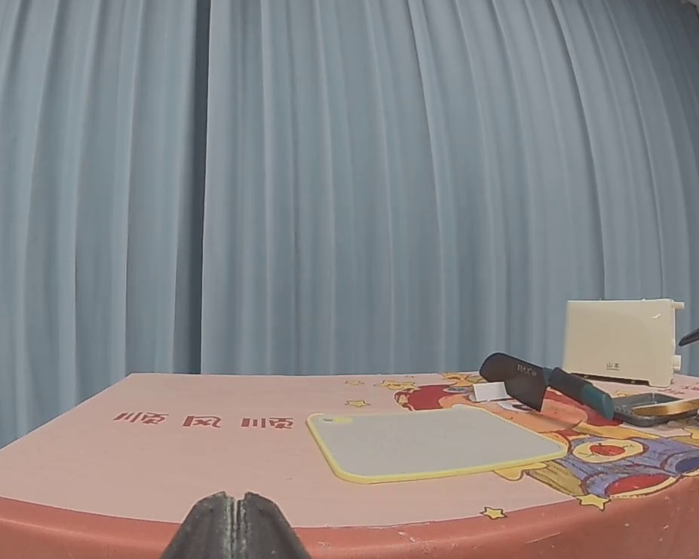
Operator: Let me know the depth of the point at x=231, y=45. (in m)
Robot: The point at x=231, y=45 lies at roughly 1.276 metres from the camera.
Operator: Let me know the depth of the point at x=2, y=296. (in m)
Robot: The point at x=2, y=296 lies at roughly 1.028 metres from the camera.
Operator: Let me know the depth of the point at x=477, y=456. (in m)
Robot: The point at x=477, y=456 lies at roughly 0.374 metres from the camera.
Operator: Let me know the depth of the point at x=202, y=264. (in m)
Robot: The point at x=202, y=264 lies at roughly 1.180 metres from the camera.
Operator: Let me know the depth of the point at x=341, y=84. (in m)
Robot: The point at x=341, y=84 lies at roughly 1.375 metres from the camera.
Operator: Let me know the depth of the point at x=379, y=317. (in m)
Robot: The point at x=379, y=317 lies at roughly 1.341 metres from the camera.
